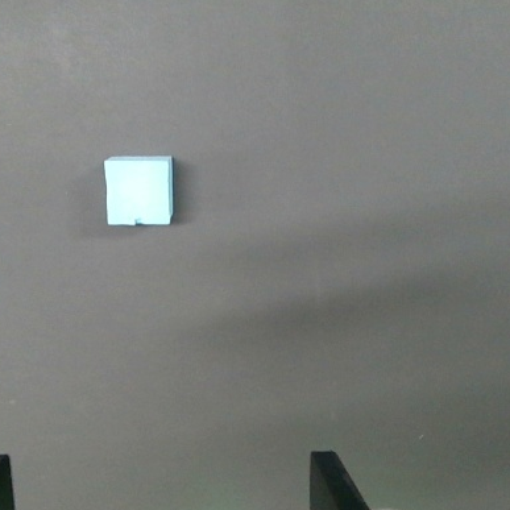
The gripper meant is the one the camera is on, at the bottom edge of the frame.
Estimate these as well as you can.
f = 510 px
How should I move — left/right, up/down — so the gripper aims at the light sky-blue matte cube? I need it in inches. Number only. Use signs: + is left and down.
(+1.6, -5.5)
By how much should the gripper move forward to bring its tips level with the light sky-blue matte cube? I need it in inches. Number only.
13.0
